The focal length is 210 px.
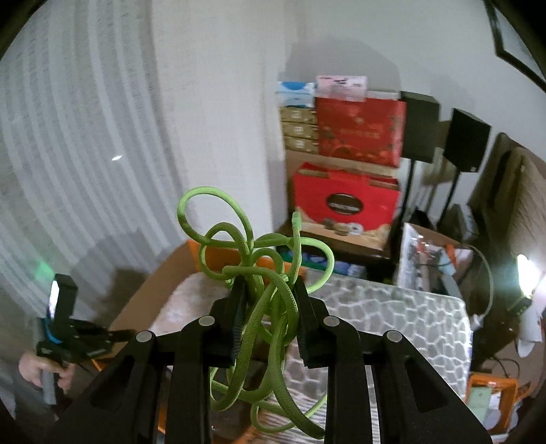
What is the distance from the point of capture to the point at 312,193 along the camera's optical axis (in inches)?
25.33

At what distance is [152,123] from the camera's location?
0.317m

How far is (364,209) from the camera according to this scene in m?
0.599

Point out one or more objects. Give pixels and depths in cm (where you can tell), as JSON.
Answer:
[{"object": "green cable", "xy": [270, 301]}, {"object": "grey patterned mattress", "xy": [392, 307], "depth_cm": 32.0}, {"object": "orange box", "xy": [208, 253]}]

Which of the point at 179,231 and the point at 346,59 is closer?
the point at 179,231

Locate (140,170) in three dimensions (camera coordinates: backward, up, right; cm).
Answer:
(-36.8, 11.5, -26.4)

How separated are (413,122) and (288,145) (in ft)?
1.476

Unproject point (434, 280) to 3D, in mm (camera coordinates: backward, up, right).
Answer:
(-497, -173, 531)

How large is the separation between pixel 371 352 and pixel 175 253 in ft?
1.249

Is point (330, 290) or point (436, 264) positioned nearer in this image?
point (330, 290)

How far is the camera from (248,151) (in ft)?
1.620

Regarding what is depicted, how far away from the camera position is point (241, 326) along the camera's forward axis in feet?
0.290

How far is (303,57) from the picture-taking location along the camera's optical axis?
664 mm

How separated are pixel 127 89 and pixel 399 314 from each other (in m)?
0.646

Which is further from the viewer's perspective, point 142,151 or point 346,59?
point 346,59

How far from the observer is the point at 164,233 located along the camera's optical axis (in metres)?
0.499

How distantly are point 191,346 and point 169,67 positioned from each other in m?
0.387

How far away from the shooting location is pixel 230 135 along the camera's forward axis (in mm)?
440
